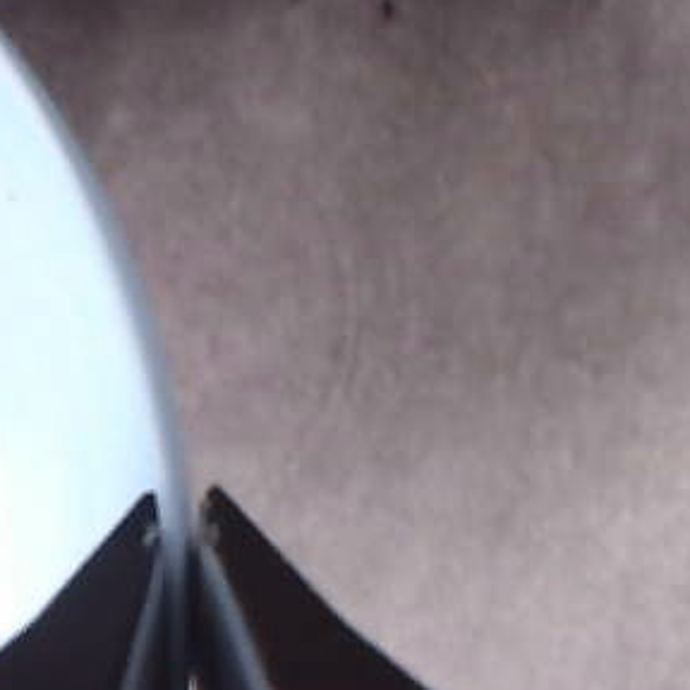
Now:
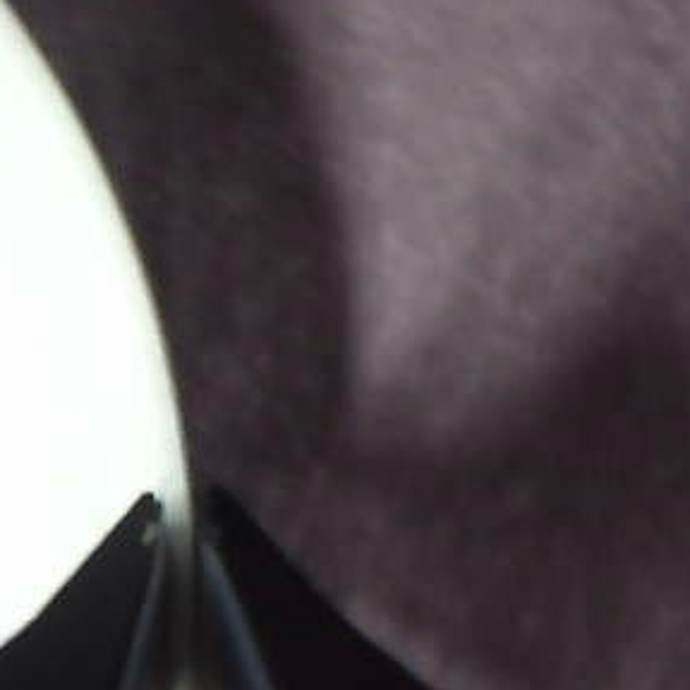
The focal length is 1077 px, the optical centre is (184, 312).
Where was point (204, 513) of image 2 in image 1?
on the gripper
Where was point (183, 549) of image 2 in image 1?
on the gripper
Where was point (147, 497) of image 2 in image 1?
on the gripper
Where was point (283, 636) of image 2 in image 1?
on the gripper
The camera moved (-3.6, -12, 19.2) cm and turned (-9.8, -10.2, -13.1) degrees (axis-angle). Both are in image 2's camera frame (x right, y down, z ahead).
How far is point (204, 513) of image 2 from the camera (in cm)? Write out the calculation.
In image 1: it moves with the camera, so can't triangulate
Depth by eye ≈ 12.2 cm
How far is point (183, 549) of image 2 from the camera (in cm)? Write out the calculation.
In image 1: it moves with the camera, so can't triangulate
Depth by eye ≈ 11.4 cm
